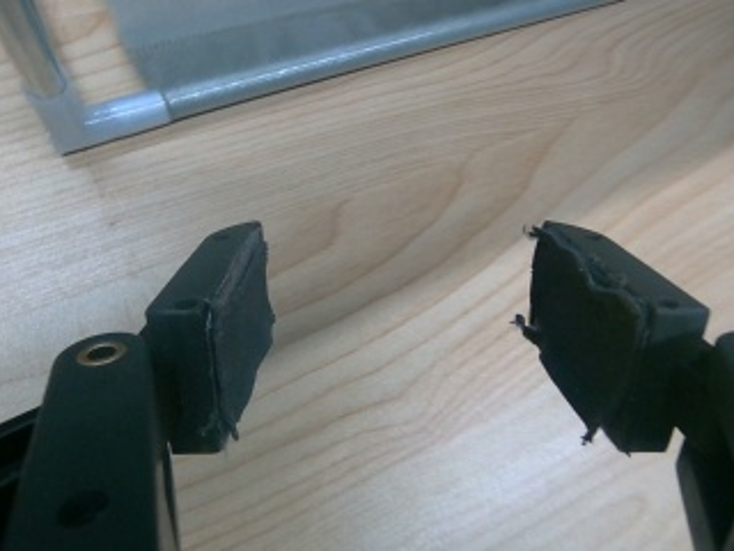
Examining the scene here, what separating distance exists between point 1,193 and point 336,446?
12.5 cm

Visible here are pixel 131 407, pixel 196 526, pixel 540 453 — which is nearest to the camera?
pixel 131 407

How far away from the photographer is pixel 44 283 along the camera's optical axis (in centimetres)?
14.1

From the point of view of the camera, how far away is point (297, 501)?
13.9 centimetres

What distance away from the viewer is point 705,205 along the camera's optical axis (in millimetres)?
209

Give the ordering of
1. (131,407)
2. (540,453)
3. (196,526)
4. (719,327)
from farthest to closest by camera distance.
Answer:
(719,327)
(540,453)
(196,526)
(131,407)

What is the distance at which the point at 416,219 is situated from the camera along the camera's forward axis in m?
0.175

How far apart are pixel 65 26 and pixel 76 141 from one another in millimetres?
51

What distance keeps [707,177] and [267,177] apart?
0.187 metres

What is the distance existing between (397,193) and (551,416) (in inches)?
3.61

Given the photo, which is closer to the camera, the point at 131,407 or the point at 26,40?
the point at 131,407

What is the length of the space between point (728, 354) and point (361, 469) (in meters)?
0.104

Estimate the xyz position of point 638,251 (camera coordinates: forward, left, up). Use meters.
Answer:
(0.193, -0.106, 0.009)

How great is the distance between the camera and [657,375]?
7.5 centimetres

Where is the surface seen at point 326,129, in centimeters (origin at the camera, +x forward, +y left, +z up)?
(17.8, 1.4, 5.2)

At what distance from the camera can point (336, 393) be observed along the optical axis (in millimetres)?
151

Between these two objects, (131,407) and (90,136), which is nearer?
(131,407)

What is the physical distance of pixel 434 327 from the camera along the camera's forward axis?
165mm

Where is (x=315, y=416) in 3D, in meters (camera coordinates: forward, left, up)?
(0.147, 0.015, -0.042)

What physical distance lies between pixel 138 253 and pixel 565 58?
7.52 inches

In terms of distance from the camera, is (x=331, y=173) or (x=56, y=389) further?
(x=331, y=173)

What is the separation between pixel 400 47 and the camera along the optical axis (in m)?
0.190

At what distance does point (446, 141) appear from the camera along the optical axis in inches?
7.42
